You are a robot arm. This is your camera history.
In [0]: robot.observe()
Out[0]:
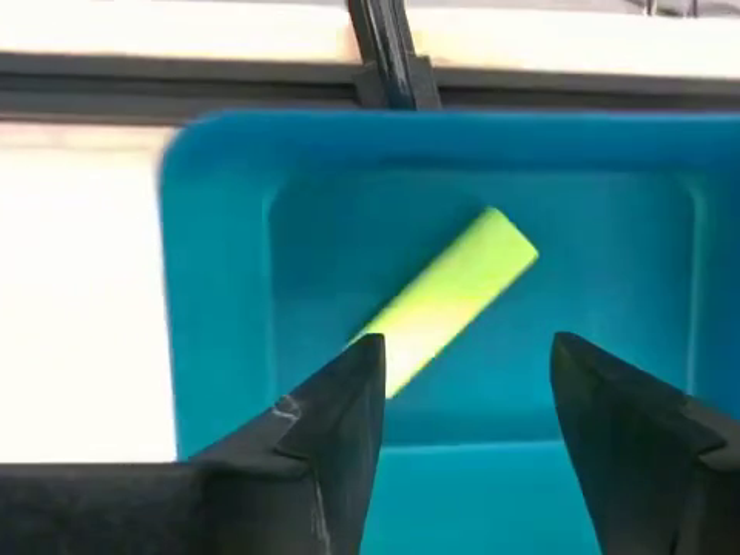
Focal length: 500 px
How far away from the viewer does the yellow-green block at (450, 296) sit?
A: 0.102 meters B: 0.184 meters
B
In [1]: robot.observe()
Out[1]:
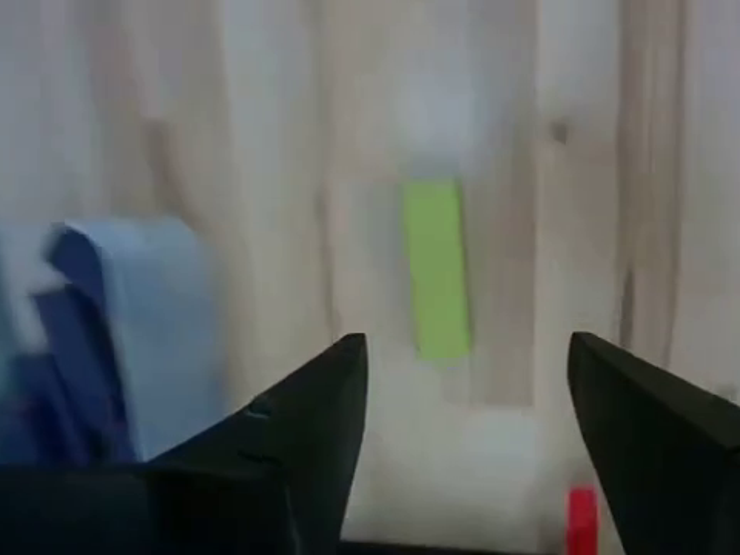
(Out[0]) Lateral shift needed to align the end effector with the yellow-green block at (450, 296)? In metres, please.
Left 0.004 meters.
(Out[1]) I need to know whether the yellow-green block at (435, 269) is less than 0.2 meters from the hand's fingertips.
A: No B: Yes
B
